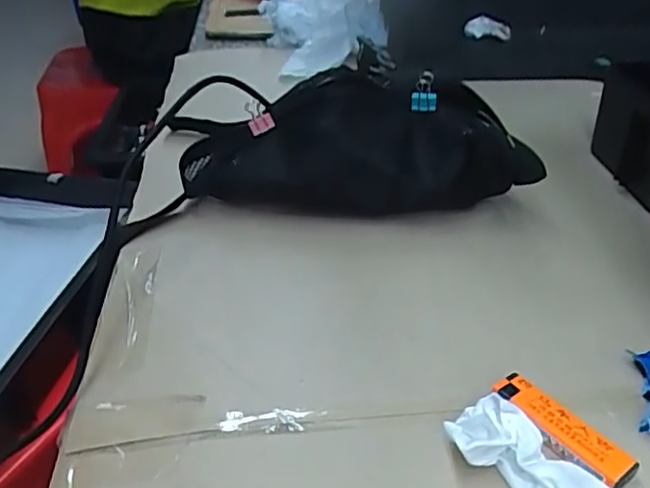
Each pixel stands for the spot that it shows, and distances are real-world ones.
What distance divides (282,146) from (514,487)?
30.8 centimetres

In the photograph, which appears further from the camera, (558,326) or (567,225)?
(567,225)

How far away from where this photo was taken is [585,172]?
0.587 metres

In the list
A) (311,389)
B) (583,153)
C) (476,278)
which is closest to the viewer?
(311,389)

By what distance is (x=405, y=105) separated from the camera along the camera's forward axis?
1.621ft

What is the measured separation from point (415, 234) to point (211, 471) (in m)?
0.264

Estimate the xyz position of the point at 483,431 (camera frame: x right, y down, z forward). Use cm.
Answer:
(8.0, 9.4, 30.4)

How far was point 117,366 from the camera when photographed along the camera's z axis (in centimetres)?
38.8

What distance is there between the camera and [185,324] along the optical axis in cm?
41.2

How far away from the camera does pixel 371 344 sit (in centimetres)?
38.9

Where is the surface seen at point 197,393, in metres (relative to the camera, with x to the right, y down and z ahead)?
(-0.075, 0.088, 0.362)

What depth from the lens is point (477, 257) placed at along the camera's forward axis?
18.82 inches

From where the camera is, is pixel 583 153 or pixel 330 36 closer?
pixel 583 153

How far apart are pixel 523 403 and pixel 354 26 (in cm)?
58.0

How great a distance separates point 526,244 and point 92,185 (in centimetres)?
62.6

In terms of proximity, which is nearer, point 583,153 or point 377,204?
point 377,204

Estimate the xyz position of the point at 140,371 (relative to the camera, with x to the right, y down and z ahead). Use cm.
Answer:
(-11.4, 7.9, 38.1)

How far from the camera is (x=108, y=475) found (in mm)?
331

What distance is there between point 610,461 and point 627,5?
824 mm

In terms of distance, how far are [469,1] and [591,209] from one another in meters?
0.423

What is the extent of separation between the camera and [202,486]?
0.317 metres

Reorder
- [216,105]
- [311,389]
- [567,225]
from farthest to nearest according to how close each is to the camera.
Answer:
[216,105], [567,225], [311,389]

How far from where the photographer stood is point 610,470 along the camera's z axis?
30.7cm
